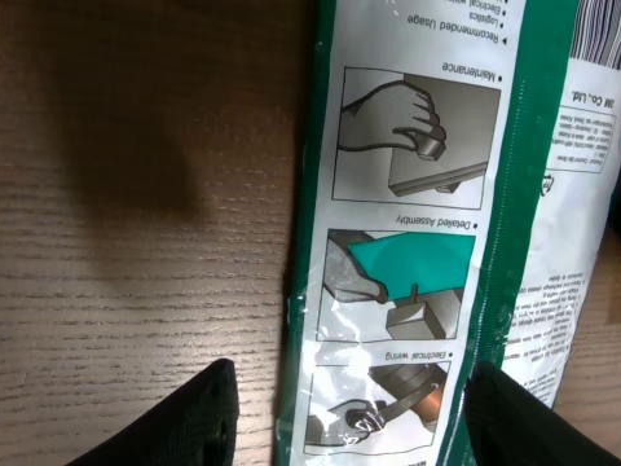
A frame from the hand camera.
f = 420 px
Taking image rows numbered from the bottom, is the row of the package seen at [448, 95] minus the row of the barcode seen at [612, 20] negative or positive? -> Negative
In this frame rotated by 180 degrees, is the barcode to the left or right of the package? -> Left
Is the list [the package, the barcode] already sorted by image x from largest to smallest, with x growing rightward? -> No
Reading the picture upward from its lower edge, which comes last, the package or the barcode? -> The barcode
